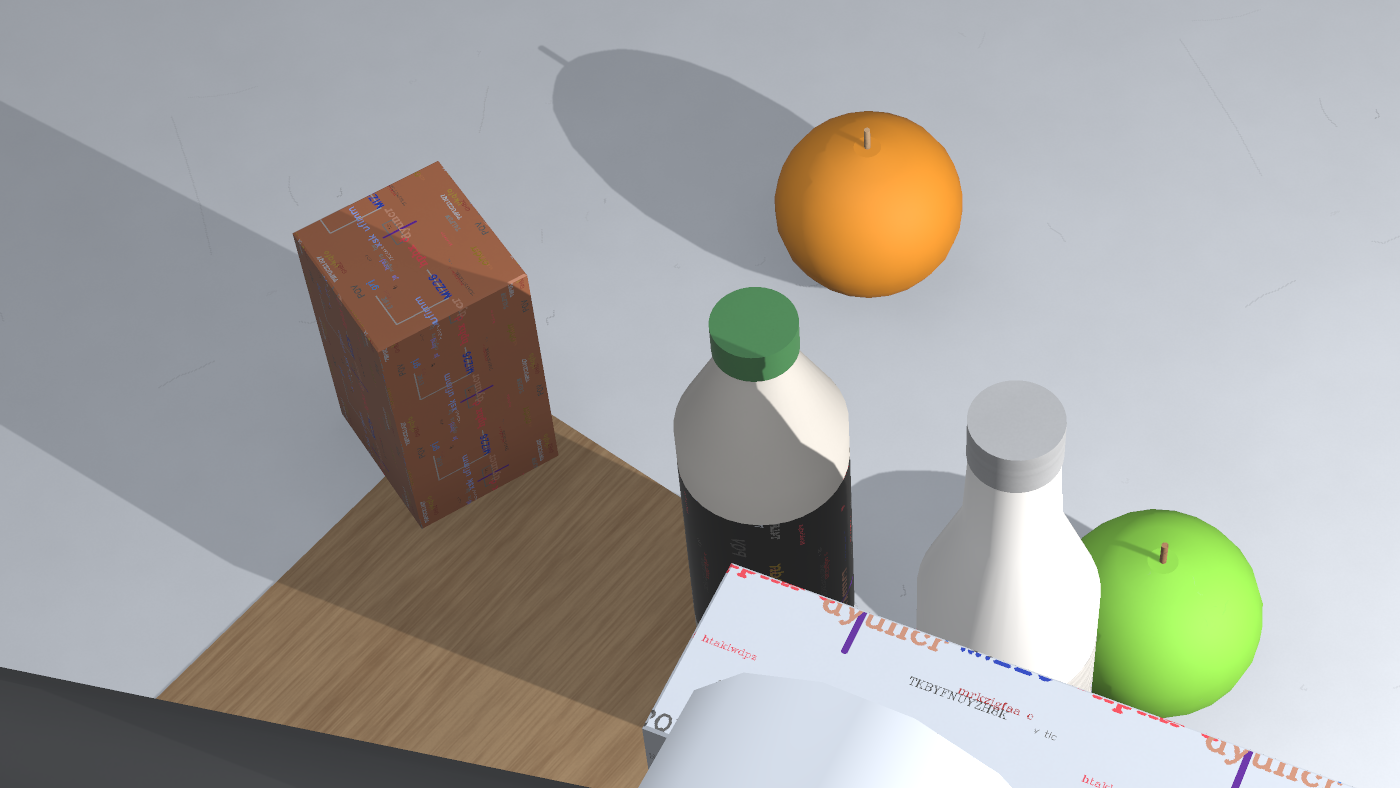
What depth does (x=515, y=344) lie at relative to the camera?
3.523 feet

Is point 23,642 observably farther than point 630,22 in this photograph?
No

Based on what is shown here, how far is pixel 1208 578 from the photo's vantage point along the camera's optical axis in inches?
39.76

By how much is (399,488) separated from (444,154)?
0.18 metres

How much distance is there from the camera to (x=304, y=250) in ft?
3.49

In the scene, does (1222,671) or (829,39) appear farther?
(829,39)

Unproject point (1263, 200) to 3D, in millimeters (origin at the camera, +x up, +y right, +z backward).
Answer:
(82, 238, -1200)

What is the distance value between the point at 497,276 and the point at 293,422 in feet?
0.51

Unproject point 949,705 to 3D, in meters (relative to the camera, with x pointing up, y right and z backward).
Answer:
(-0.077, 0.061, -0.698)

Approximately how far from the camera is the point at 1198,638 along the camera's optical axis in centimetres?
100.5

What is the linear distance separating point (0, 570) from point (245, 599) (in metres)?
0.10

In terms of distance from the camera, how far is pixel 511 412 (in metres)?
1.10

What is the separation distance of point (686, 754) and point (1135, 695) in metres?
0.46

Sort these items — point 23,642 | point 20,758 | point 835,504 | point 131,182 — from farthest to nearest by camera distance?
point 131,182 → point 23,642 → point 835,504 → point 20,758

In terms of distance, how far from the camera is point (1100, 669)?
1017mm

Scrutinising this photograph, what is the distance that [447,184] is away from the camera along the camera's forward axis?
42.37 inches

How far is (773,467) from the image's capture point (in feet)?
3.16

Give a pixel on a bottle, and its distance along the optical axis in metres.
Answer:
[764,456], 0.960 metres
